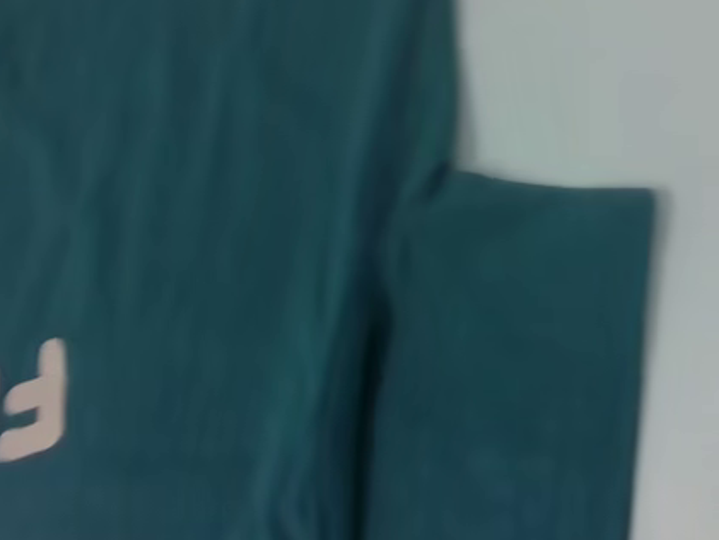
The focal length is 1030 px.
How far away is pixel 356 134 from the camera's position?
15.90 inches

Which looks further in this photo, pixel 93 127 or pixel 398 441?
pixel 93 127

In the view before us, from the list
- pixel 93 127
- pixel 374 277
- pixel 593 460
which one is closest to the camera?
pixel 593 460

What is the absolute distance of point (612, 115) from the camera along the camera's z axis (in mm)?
360

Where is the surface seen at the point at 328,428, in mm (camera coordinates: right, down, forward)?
(-10, 54, 354)

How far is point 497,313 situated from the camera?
352mm

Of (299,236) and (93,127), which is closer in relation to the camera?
(299,236)

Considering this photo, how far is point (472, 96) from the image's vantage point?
39.1 centimetres

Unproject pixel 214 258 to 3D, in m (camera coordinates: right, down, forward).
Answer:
(-0.059, -0.005, 0.420)

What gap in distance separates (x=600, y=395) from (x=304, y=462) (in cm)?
10.1

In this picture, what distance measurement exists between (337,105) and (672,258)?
0.153m

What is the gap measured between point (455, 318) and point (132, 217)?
0.164 meters

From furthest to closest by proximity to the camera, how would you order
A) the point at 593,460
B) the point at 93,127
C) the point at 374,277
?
the point at 93,127 > the point at 374,277 > the point at 593,460

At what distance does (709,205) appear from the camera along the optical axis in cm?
33.2

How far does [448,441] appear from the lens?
1.129 feet

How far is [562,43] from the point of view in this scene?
0.380 meters

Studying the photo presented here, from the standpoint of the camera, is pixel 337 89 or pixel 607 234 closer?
pixel 607 234

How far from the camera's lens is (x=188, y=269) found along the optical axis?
0.424 meters

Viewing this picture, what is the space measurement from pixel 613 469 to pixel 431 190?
0.398 ft

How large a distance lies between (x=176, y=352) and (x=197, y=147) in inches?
3.63

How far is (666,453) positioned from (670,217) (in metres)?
0.077

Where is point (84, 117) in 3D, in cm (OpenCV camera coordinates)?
(-12.8, -7.1, 48.7)

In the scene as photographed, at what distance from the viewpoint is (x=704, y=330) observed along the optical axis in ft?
1.045
